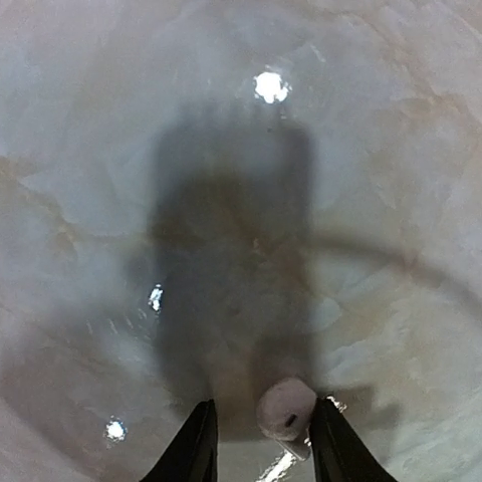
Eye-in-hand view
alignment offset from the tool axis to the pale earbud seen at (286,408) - 0.006 m to the right, then 0.006 m up
